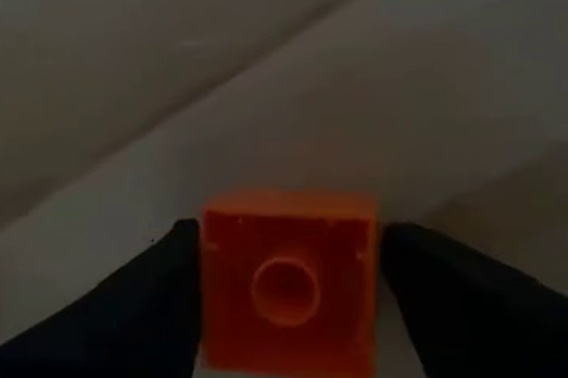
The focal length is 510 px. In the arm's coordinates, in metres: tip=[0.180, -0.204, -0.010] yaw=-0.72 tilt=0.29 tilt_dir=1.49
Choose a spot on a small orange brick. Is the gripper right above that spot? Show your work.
Small orange brick: at (286, 283)
Where the gripper would land: (304, 240)
Offset right in the picture ≈ 0.000 m
Offset up in the picture ≈ 0.000 m
Picture right, in the arm's axes = (cos(yaw), sin(yaw)) = (cos(-0.72), sin(-0.72)) = (0.752, -0.659)
Picture up, in the arm's axes = (-sin(yaw), cos(yaw)) = (0.659, 0.752)
Move = offset right * picture right + offset up * picture up = 0.000 * (0.752, -0.659) + 0.000 * (0.659, 0.752) = (0.000, 0.000) m
New position = tip + move = (0.180, -0.204) + (0.000, 0.000) = (0.180, -0.204) m
Distance to move = sqrt(0.000^2 + 0.000^2) = 0.000 m
Lined up (within 0.02 m)? 0.000 < 0.02, so yes
